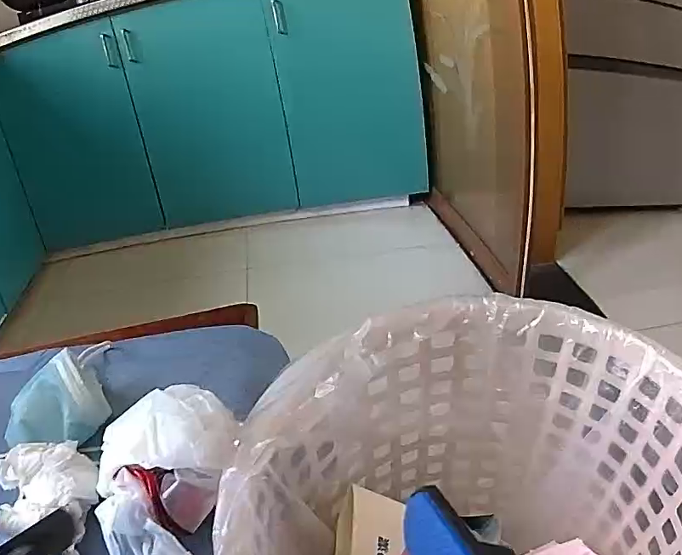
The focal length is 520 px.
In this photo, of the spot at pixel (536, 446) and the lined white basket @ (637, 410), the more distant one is the spot at pixel (536, 446).
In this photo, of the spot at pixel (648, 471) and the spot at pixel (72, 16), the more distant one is the spot at pixel (72, 16).
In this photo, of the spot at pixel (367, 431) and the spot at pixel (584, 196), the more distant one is the spot at pixel (584, 196).
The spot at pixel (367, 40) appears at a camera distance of 140.0 centimetres.
